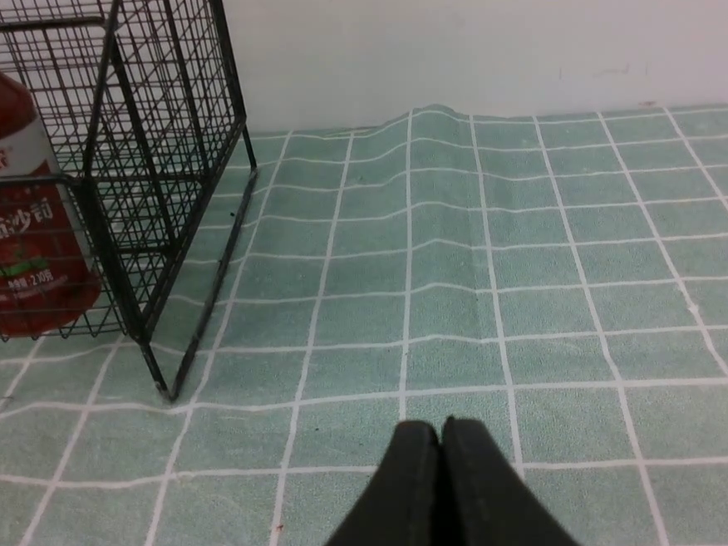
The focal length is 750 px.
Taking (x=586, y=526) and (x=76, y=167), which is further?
(x=76, y=167)

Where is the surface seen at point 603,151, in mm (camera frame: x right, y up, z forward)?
(169, 86, 524)

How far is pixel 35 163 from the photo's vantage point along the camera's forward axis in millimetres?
308

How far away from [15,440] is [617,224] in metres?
0.337

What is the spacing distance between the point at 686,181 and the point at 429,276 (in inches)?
7.60

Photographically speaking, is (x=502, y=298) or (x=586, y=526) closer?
(x=586, y=526)

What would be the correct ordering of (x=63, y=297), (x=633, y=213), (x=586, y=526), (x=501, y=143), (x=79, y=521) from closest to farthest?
(x=586, y=526)
(x=79, y=521)
(x=63, y=297)
(x=633, y=213)
(x=501, y=143)

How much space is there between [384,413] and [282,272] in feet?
0.431

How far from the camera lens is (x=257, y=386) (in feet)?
1.179

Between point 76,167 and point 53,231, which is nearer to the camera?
point 53,231

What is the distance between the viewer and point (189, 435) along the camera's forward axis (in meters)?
0.338

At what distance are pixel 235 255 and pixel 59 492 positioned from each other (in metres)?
0.176

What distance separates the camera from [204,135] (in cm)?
47.5

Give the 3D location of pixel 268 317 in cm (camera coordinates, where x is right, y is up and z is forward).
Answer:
(-5.1, -2.4, 40.3)

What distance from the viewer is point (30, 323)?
35.2 cm

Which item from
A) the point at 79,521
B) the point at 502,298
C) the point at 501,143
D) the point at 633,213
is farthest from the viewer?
the point at 501,143

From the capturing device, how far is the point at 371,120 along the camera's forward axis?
593mm

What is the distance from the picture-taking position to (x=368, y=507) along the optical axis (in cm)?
8.8

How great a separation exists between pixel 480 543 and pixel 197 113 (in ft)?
1.278

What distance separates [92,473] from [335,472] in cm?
10.4

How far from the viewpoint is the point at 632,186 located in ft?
1.572

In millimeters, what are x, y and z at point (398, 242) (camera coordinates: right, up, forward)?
(21, 18, 448)

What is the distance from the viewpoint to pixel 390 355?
367 millimetres
